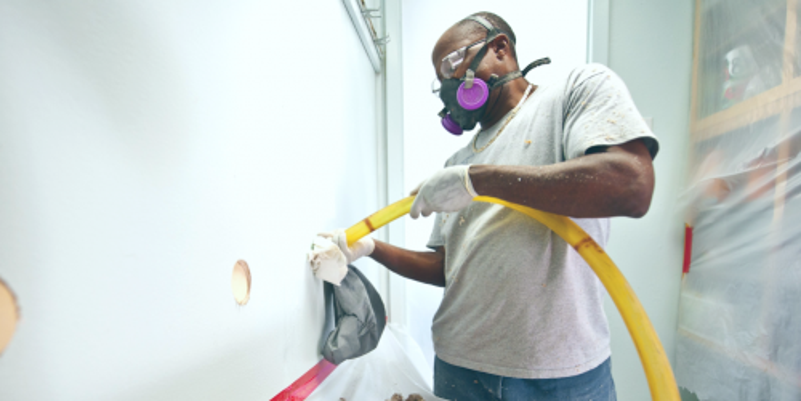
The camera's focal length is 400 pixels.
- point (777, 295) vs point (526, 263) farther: point (777, 295)
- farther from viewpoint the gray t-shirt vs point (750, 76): point (750, 76)
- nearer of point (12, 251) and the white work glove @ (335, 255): point (12, 251)
